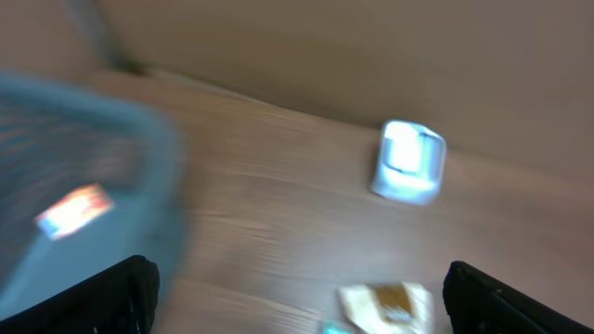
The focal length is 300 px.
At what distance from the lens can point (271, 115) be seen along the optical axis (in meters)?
0.643

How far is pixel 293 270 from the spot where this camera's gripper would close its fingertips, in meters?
0.439

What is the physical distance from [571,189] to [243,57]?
717 mm

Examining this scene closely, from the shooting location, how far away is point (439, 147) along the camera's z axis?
546mm

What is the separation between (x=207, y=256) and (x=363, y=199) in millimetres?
299

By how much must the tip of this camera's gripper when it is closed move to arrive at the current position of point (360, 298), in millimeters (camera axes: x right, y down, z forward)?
(95, 167, 366)

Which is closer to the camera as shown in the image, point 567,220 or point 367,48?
point 367,48

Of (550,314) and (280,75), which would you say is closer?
(550,314)

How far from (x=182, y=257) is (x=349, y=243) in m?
0.289

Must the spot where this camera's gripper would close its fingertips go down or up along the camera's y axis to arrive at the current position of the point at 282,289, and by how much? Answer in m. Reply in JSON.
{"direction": "down", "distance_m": 0.168}

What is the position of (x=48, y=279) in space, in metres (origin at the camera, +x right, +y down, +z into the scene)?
(-0.380, 0.170, 0.452)

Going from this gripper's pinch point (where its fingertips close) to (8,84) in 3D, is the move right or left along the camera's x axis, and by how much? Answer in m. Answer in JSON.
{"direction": "left", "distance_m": 0.306}

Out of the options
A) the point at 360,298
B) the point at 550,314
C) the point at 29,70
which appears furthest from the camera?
the point at 29,70

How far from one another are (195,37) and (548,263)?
2.553ft

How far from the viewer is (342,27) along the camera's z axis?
468 mm

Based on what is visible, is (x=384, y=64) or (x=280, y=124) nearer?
(x=384, y=64)

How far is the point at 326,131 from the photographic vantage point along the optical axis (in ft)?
2.082

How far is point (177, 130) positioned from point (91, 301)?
23.14 inches

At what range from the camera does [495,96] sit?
50.7 cm

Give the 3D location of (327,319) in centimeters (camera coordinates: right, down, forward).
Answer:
(4.5, 24.4, 48.2)

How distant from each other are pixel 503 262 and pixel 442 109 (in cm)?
29.9

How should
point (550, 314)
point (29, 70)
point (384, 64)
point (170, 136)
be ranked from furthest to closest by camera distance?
1. point (29, 70)
2. point (384, 64)
3. point (170, 136)
4. point (550, 314)

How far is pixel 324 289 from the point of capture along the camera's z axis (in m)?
0.501

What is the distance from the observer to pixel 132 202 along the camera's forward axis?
518 mm

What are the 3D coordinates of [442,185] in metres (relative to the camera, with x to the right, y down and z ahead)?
(0.285, 0.035, 0.599)

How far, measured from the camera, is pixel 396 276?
1.701ft

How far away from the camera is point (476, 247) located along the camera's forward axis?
550 millimetres
